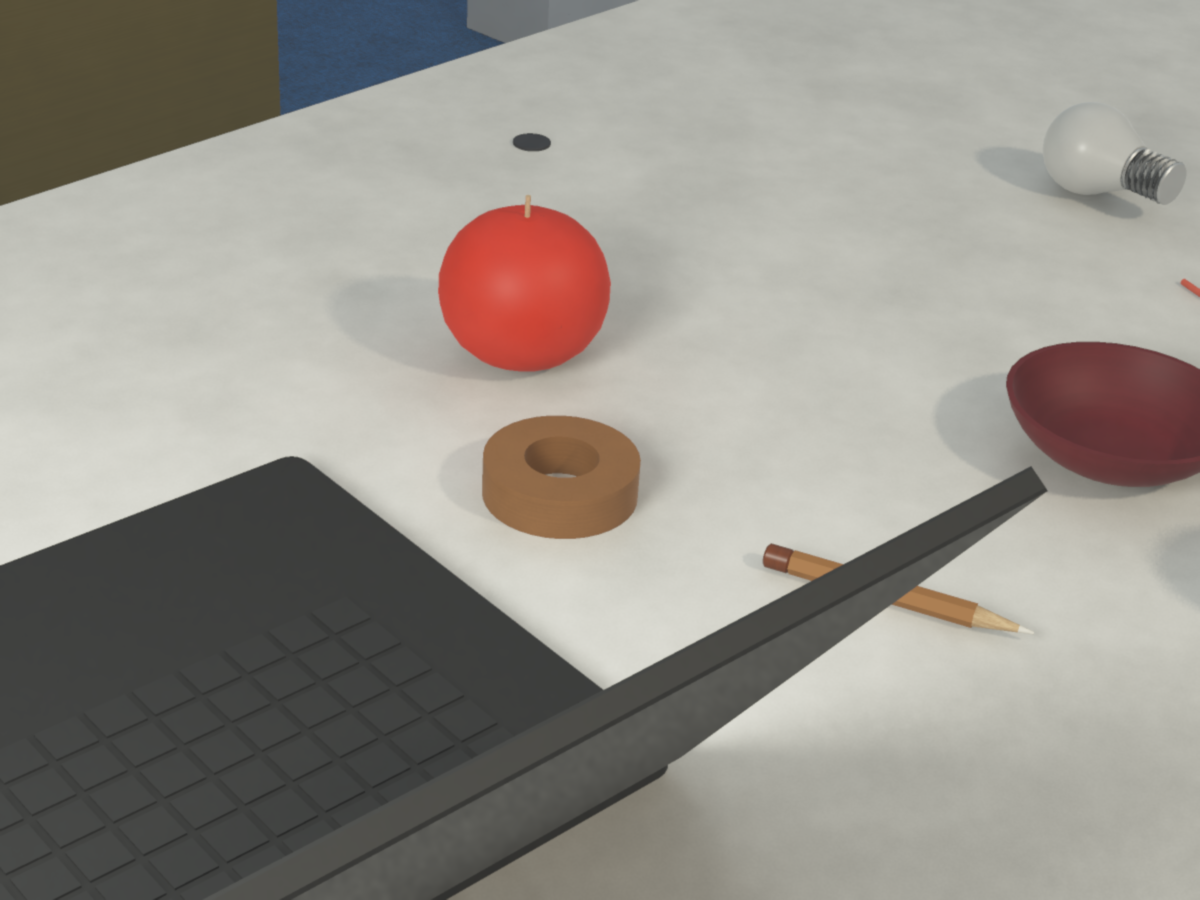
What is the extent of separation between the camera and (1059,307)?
1.01m

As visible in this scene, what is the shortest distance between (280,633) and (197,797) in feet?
0.30

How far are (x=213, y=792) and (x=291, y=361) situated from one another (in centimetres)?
30.9

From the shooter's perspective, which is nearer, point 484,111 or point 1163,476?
point 1163,476

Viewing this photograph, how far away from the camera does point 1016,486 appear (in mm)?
511

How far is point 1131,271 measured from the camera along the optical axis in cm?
104.6

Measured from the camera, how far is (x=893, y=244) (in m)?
1.06

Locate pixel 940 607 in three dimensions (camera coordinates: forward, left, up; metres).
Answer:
(0.769, -0.134, -0.062)

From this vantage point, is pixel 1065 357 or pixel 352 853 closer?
pixel 352 853

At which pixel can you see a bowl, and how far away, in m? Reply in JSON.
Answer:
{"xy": [1110, 411], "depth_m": 0.908}

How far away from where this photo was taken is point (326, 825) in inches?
25.16

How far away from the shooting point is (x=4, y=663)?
700 mm

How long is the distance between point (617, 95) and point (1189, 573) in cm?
53.8

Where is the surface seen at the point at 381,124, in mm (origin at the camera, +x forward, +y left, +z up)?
(1153, 129, 193)

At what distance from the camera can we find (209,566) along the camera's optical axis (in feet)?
2.48

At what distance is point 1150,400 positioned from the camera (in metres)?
0.91

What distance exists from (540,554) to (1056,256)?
1.325ft

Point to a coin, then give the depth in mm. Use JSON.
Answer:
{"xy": [531, 142], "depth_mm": 1138}

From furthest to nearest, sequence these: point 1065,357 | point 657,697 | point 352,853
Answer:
point 1065,357
point 657,697
point 352,853
